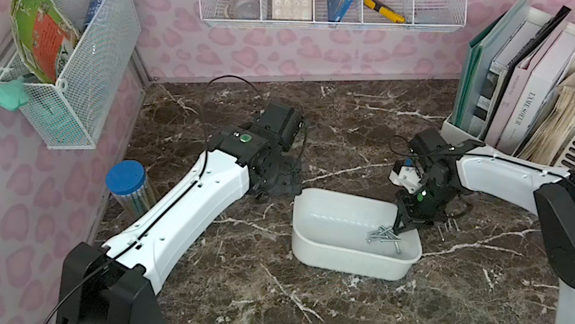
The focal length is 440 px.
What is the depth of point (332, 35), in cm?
117.5
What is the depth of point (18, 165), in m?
0.794
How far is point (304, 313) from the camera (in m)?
0.844
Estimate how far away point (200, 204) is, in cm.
50.6
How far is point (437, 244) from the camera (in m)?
0.928
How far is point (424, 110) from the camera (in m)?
1.165
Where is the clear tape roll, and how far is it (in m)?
(239, 5), 0.954 m
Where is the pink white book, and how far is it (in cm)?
(536, 81), 87.9 cm
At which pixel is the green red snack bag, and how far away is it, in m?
(45, 34), 0.778 m
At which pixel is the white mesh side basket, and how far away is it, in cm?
(69, 113), 74.7 cm
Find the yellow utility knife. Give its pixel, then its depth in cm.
(368, 0), 100.4 cm
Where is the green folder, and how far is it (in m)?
(477, 50), 0.848 m
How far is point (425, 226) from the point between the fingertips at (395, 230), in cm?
8.5
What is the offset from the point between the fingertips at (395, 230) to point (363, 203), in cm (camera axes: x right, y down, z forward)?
-6.7, -5.7, -0.8
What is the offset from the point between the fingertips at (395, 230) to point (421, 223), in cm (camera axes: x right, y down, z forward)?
4.0, -3.3, -7.5
